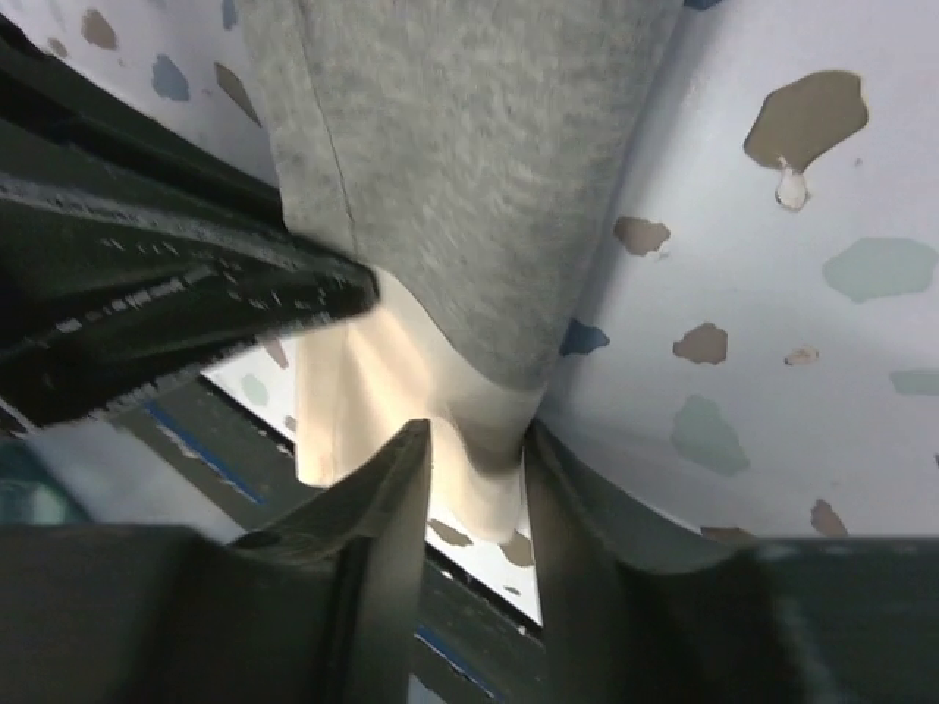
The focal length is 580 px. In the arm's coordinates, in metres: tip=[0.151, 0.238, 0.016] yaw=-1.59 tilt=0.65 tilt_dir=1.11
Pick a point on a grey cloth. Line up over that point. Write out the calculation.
Grey cloth: at (451, 132)
Going straight down, the gripper lands at: (475, 430)
Gap right in the picture ≈ -0.004 m
Gap up in the picture ≈ 0.073 m
Picture right, in the arm's axes = (cos(yaw), sin(yaw)) = (cos(-1.59), sin(-1.59)) = (-0.019, -1.000)
Picture up, in the arm's axes = (-sin(yaw), cos(yaw)) = (1.000, -0.019)
Move = gap right * picture right + gap up * picture up = -0.004 * (-0.019, -1.000) + 0.073 * (1.000, -0.019) = (0.073, 0.003) m
New position = tip + move = (0.151, 0.238) + (0.073, 0.003) = (0.224, 0.241) m
Length of the move = sqrt(0.073^2 + 0.003^2) = 0.073 m
Lined up before moving (within 0.02 m)? 0.073 >= 0.02, so no
